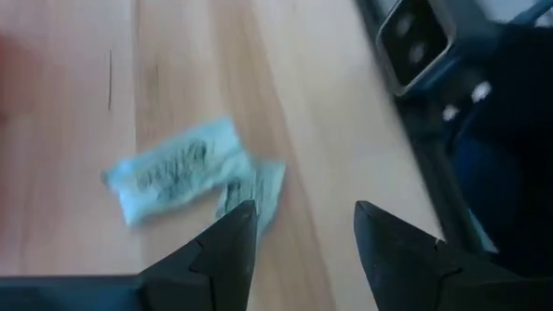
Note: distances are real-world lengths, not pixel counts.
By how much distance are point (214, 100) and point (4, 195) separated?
10.4 cm

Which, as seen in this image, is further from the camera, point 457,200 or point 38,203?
point 457,200

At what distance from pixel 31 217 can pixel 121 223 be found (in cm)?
3.7

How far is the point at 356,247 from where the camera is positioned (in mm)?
147

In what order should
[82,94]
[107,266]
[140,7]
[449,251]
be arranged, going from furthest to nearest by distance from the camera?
1. [140,7]
2. [82,94]
3. [107,266]
4. [449,251]

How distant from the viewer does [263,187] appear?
0.487 ft

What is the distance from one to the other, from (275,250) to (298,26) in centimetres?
14.5

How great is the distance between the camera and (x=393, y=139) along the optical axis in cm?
17.7

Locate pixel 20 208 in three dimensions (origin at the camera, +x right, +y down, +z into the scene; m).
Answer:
(-0.111, 0.023, 0.130)

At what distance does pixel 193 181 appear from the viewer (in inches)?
5.52

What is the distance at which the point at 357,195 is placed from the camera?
0.521ft

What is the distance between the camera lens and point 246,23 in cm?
19.6

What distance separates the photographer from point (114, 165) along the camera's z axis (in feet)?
0.473

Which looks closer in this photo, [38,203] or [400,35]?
[38,203]

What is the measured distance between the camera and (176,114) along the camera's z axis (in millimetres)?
161

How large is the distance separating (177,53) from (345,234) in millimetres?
138

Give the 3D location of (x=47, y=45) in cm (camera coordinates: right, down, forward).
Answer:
(-12.5, -6.0, 16.5)

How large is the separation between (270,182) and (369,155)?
6.0 centimetres

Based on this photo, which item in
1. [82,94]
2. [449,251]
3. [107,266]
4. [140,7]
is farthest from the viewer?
[140,7]

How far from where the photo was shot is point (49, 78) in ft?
0.516

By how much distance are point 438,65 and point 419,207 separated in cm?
7.3

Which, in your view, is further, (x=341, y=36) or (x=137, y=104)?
(x=341, y=36)

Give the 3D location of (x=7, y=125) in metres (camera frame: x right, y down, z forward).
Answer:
(-0.128, -0.014, 0.144)
